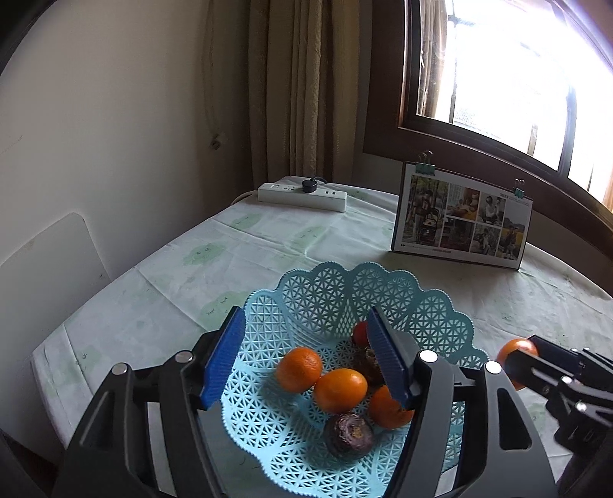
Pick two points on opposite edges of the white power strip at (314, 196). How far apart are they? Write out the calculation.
Actual span: about 18.5 cm
Edges: (258, 189), (346, 200)
Apparent span = sqrt((346 - 258)^2 + (200 - 189)^2) = 89 px
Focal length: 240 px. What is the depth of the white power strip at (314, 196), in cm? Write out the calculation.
Distance from the camera = focal length * actual span / apparent span = 240 * 18.5 / 89 = 49.9 cm
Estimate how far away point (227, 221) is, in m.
0.417
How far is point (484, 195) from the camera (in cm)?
30.3
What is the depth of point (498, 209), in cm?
30.4
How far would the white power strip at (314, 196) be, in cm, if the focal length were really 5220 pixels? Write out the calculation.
Distance from the camera = focal length * actual span / apparent span = 5220 * 18.5 / 89 = 1085.1 cm
